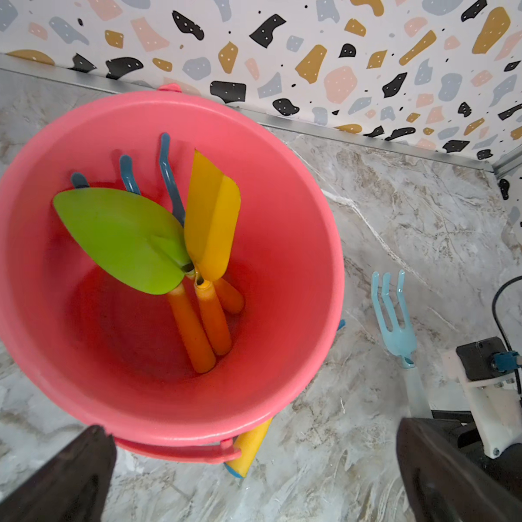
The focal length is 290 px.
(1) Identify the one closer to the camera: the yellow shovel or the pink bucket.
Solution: yellow shovel
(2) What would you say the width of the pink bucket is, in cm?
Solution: 20.1
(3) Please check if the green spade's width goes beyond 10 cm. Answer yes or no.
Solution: No.
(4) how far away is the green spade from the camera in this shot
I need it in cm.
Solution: 20.6
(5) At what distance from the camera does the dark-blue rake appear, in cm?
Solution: 23.8
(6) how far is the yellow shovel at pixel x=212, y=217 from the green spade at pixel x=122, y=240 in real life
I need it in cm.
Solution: 6.4
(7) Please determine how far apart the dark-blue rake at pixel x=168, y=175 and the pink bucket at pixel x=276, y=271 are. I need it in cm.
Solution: 12.3
